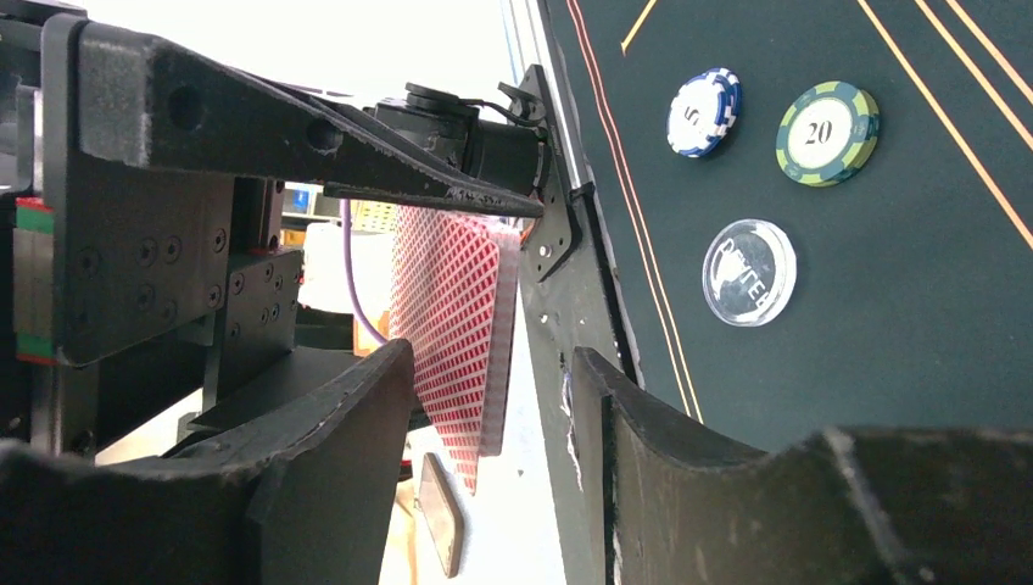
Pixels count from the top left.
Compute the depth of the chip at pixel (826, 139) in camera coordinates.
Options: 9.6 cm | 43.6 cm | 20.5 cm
20.5 cm
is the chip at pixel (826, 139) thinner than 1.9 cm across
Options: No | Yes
No
